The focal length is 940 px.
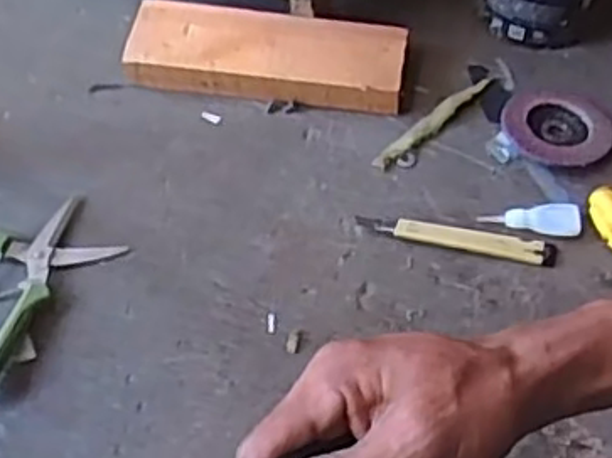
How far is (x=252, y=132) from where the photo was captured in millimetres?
832

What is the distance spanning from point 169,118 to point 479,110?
0.27 metres

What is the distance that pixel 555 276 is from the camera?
738mm

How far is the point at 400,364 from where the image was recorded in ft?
1.17

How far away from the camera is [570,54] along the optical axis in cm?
87.1

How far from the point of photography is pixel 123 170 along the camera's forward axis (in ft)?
2.66

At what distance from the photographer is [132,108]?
85.2 centimetres

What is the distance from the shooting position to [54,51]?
0.88 metres

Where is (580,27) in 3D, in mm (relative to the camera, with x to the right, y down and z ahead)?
(256, -187, 863)

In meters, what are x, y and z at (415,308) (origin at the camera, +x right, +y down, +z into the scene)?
(0.086, 0.063, 0.729)

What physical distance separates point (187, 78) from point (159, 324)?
0.760ft

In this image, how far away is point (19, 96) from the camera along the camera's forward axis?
857 millimetres

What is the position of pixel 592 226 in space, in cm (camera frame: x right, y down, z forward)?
(23.5, -0.2, 75.2)

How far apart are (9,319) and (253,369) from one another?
179 mm

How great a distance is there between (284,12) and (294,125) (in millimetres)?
108

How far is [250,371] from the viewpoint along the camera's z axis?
70.2cm

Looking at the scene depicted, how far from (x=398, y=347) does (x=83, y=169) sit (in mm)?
511
